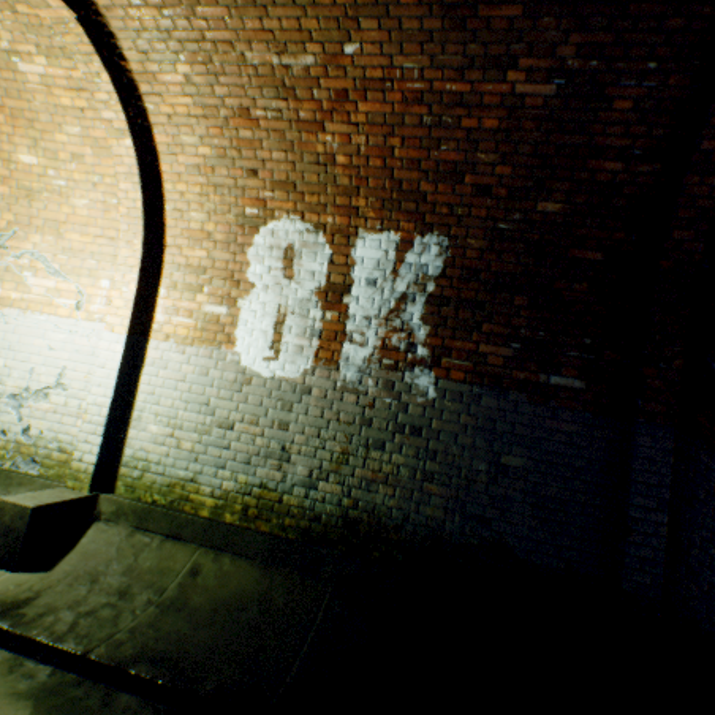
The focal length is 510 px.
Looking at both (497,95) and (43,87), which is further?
(43,87)

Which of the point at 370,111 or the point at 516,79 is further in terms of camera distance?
the point at 370,111

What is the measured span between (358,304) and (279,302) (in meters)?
0.81

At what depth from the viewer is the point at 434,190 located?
437cm

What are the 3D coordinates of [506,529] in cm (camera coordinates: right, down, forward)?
(127, 143, 439)

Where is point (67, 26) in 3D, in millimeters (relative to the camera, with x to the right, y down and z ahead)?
(-2358, -2700, 3937)

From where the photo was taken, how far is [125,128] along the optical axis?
4.63 m

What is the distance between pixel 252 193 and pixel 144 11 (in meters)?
1.67

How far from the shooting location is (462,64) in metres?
3.63

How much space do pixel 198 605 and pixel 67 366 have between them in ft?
9.51

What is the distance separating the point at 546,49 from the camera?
3.40 metres

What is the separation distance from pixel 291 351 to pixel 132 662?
2.64 metres

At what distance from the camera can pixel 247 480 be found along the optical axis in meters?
4.94

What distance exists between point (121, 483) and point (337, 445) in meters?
2.27

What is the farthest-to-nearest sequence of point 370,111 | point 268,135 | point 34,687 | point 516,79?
point 268,135 → point 370,111 → point 516,79 → point 34,687

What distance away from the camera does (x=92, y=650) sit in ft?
11.7

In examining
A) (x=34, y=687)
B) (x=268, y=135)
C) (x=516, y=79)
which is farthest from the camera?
(x=268, y=135)

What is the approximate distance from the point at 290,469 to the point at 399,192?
275 centimetres

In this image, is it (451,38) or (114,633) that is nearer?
(451,38)

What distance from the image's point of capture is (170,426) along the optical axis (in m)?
5.18

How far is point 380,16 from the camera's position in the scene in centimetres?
347

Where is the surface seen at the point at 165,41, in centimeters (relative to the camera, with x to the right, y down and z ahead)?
(-162, -267, 409)

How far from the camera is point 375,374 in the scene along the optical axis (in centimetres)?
476
